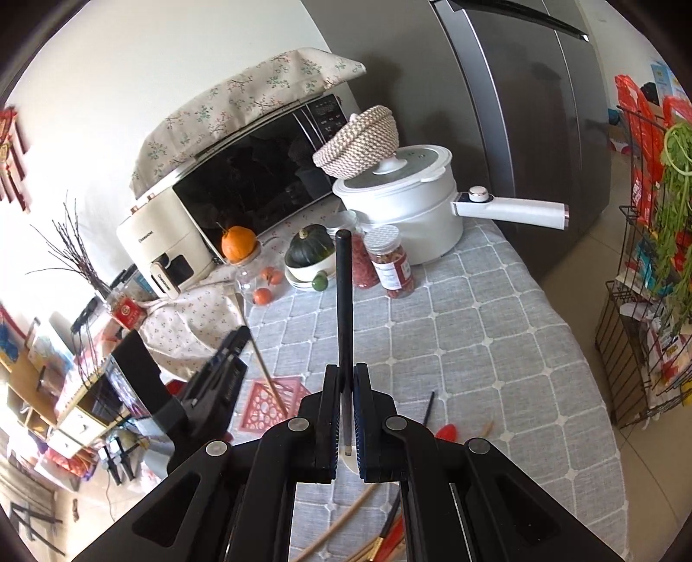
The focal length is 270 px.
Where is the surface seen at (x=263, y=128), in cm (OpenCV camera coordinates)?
(-18.9, -39.3, 48.1)

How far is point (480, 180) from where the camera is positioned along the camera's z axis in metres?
0.51

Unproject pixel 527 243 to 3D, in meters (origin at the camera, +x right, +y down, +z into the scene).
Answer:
(0.445, -0.150, 0.539)

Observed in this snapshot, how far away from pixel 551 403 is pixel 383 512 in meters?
0.23

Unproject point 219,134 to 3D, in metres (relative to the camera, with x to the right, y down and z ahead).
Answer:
(-0.276, -0.363, 0.436)

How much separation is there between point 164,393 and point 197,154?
0.53 metres

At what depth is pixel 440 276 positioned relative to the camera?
448 millimetres

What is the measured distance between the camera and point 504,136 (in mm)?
368

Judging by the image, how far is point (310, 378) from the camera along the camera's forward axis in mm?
414

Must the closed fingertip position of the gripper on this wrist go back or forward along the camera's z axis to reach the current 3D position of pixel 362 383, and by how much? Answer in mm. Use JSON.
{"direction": "back", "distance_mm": 27}

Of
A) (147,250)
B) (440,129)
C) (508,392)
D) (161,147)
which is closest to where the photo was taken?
(508,392)

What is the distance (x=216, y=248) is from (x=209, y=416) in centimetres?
54.1

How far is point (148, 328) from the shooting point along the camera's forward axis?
0.65 meters

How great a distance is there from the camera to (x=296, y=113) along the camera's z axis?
0.48 meters

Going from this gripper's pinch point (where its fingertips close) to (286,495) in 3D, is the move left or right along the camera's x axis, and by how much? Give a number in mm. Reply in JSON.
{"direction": "left", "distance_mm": 17}

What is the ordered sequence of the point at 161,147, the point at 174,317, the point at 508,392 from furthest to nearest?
1. the point at 174,317
2. the point at 161,147
3. the point at 508,392

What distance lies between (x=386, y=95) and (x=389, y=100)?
19 mm

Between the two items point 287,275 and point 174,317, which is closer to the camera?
point 287,275

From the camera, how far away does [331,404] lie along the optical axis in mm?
88

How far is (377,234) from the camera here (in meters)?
0.41

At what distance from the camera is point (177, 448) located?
131 mm

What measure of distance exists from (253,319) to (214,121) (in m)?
0.47

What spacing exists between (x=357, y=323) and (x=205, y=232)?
42.9cm

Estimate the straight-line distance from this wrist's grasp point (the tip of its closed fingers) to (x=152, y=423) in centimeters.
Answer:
14.1

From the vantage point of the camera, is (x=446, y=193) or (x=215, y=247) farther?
(x=215, y=247)

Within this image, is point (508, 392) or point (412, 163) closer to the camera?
point (508, 392)

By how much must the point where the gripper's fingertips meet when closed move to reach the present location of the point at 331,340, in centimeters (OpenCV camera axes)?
(-3.0, 2.6, 32.7)
